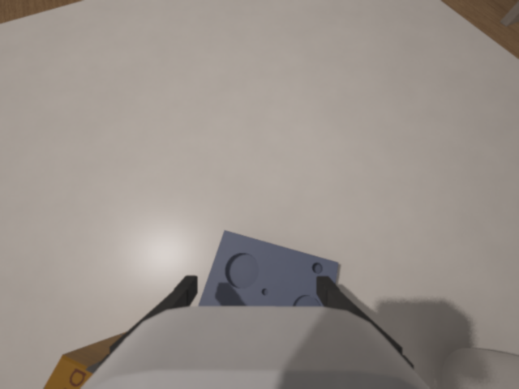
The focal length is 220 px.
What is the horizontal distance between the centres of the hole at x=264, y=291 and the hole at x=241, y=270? 2.7 cm
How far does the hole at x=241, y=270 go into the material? 0.7 cm
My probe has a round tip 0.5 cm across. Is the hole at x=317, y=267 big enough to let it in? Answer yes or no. yes
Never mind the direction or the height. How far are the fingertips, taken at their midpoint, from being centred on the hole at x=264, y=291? 0.8 cm
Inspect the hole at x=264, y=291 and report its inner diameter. 0.5 cm
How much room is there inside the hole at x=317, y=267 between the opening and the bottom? 0.8 cm
